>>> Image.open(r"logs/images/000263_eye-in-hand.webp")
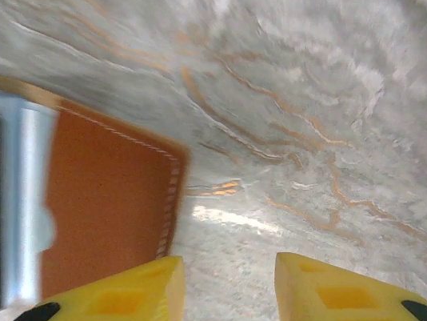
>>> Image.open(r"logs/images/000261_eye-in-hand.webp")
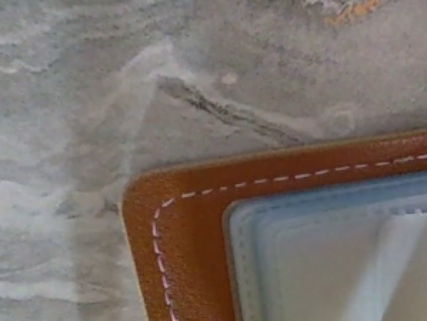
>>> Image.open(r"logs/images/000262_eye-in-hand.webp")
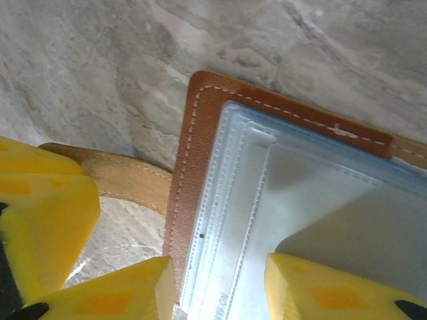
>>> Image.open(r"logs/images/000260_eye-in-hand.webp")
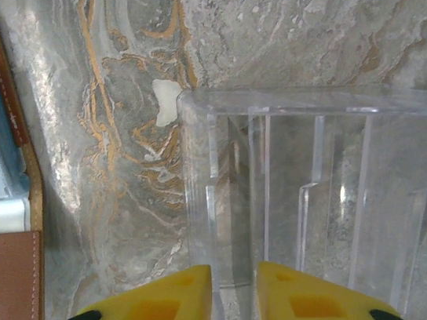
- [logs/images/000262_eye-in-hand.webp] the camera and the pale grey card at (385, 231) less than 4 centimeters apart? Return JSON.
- {"result": false}
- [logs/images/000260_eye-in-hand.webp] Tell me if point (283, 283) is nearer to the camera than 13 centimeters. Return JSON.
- {"result": true}
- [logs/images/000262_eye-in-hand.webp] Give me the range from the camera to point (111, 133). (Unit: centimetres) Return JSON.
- {"result_cm": 12.7}
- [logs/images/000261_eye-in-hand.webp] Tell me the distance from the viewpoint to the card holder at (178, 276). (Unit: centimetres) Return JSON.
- {"result_cm": 8.2}
